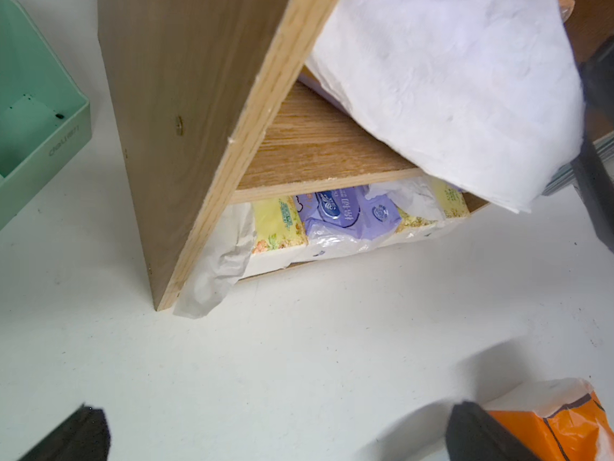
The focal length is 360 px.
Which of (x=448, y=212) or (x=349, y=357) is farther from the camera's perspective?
(x=448, y=212)

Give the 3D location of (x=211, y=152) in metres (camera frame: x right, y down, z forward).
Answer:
(-0.031, -0.024, 0.115)

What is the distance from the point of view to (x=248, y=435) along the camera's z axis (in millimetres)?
268

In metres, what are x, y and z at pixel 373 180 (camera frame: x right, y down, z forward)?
(0.033, -0.024, 0.184)

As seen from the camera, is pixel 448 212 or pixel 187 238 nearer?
pixel 187 238

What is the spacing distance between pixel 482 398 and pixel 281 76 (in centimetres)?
39.5

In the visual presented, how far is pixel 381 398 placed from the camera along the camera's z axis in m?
0.33

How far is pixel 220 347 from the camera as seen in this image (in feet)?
0.92

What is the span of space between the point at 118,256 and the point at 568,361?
1.685ft

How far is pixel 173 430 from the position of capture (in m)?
0.25

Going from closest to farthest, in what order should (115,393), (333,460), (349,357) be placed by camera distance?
(115,393)
(333,460)
(349,357)

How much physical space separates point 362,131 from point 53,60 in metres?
0.23

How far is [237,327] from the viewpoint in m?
0.29

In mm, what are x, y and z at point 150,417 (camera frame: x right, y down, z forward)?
(-108, 119, 243)

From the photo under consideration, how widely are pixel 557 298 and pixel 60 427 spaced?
1.875 feet

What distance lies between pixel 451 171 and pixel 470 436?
0.381 ft

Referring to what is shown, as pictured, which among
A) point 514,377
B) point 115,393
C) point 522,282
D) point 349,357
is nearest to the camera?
point 115,393

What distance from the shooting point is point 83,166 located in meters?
0.28

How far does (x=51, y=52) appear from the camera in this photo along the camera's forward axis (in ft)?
0.78

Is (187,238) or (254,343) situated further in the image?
(254,343)

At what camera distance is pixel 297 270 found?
1.110 feet

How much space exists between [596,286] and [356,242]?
0.46 m

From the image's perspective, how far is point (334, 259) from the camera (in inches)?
14.23
